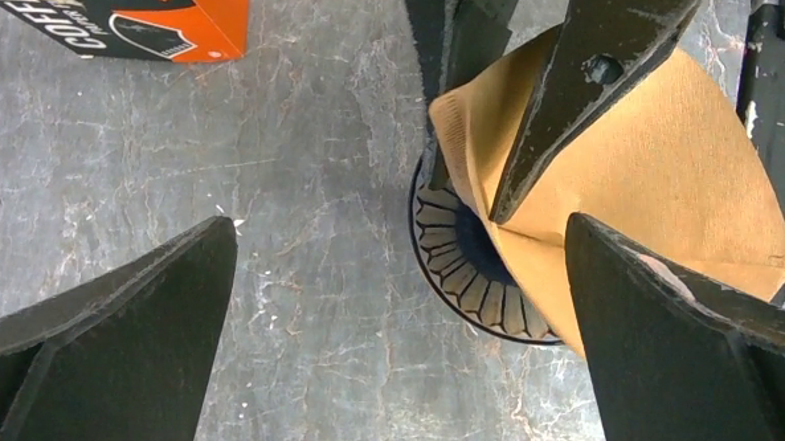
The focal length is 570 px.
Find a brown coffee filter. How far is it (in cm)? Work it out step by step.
Location: (658, 171)
Opposite edges: (503, 260), (736, 116)
Apparent size = √((736 − 503)² + (260 − 116)²) = 274 px
Physical size ≈ 8.4 cm
Distance from the camera = focal length × physical size ÷ apparent size = 570 × 8.4 ÷ 274 = 17.5 cm
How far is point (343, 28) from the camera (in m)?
0.438
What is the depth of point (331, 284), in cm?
40.2
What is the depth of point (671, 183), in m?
0.176
